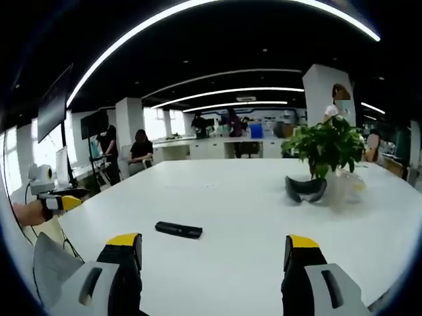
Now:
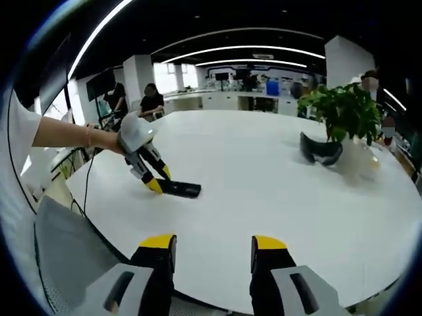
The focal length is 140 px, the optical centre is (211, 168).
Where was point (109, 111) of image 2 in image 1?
[101, 154]
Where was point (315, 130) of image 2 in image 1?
[299, 170]
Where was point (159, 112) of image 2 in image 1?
[149, 160]
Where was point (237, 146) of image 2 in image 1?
[227, 197]
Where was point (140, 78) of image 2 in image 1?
[131, 123]
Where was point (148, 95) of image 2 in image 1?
[138, 142]
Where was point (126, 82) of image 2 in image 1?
[118, 125]
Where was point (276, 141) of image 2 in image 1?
[263, 187]
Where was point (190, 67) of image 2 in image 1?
[178, 113]
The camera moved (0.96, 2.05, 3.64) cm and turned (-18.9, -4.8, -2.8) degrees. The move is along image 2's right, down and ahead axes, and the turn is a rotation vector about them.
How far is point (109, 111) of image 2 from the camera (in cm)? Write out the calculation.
Same point in image 1: (101, 154)
Lens distortion: too large to triangulate
Depth ≈ 147.6 cm
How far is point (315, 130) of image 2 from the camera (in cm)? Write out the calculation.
Same point in image 1: (299, 170)
Lens distortion: too large to triangulate
Depth ≈ 66.5 cm
